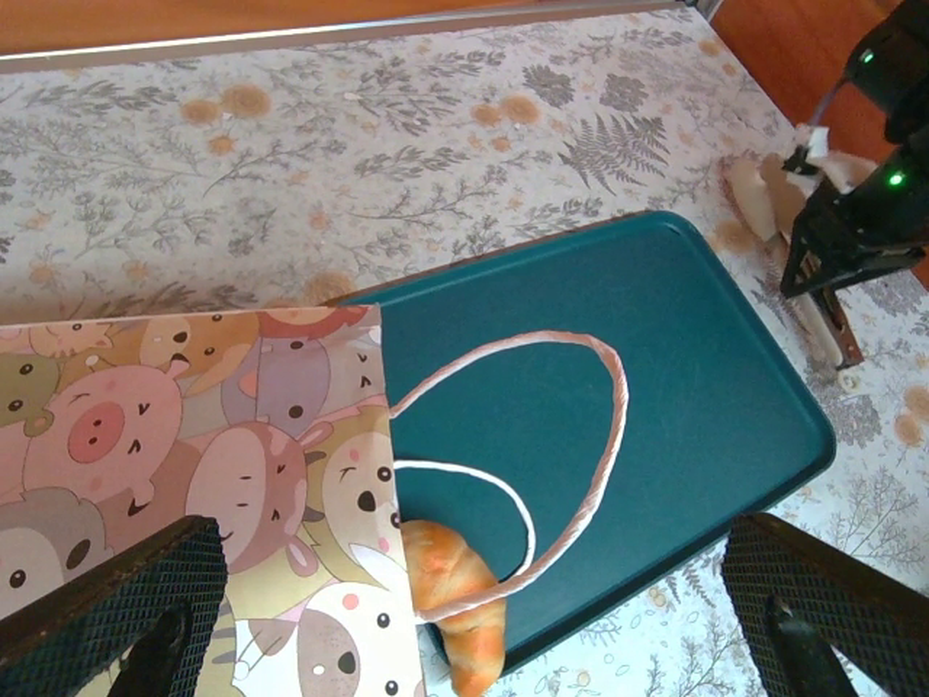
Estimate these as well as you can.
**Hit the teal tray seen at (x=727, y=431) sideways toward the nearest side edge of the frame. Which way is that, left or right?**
Right

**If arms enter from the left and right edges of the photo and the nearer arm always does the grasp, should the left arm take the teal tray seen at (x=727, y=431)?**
No

